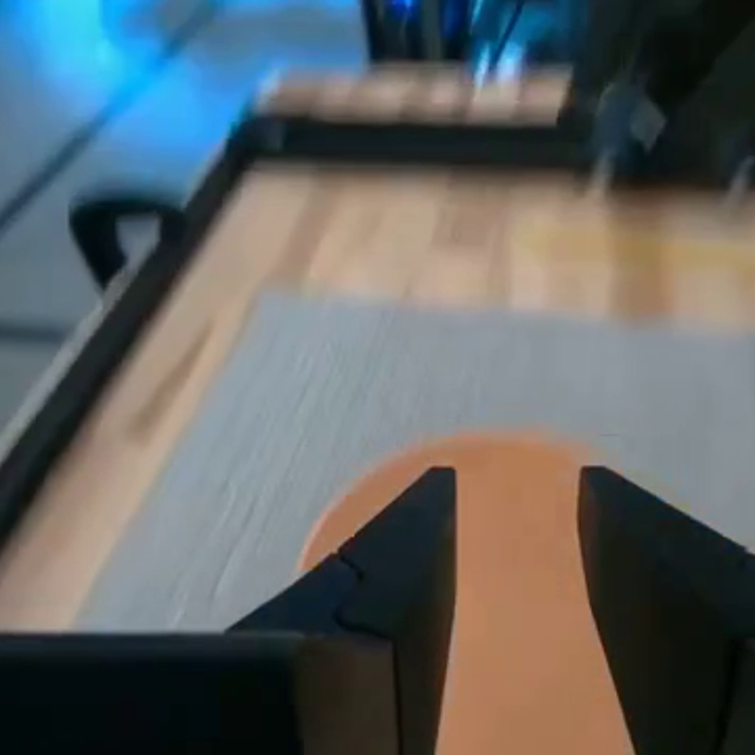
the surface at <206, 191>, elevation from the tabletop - 0.6 inches
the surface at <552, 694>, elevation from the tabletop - 0.8 inches
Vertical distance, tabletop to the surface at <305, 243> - 0.0 inches
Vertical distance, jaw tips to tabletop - 8.5 inches
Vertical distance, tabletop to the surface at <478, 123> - 0.6 inches
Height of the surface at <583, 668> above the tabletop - 0.9 inches
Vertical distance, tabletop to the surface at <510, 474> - 2.3 inches
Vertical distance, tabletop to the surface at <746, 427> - 0.0 inches
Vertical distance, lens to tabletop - 12.3 inches
